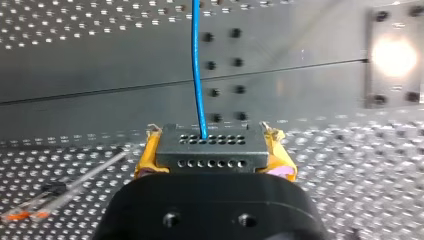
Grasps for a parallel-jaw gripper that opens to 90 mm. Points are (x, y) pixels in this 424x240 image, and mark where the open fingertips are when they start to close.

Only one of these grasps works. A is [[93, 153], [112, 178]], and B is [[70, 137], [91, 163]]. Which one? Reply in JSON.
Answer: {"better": "A", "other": "misses"}

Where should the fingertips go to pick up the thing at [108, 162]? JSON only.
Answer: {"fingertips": [[96, 157], [108, 175]]}

